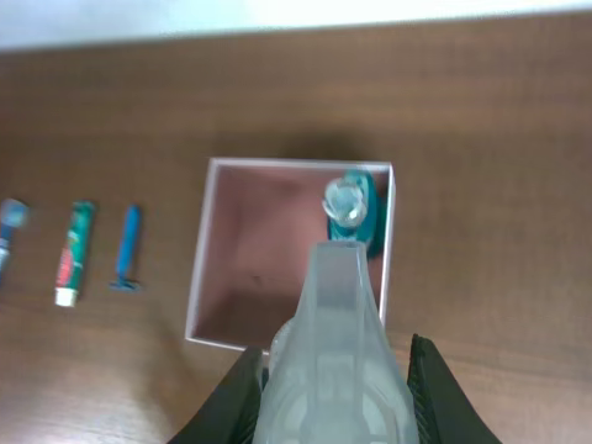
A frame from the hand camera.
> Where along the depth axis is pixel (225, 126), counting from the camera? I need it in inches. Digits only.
21.6
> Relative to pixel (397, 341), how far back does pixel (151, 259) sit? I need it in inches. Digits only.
4.1
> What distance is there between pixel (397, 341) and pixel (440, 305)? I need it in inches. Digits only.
2.4
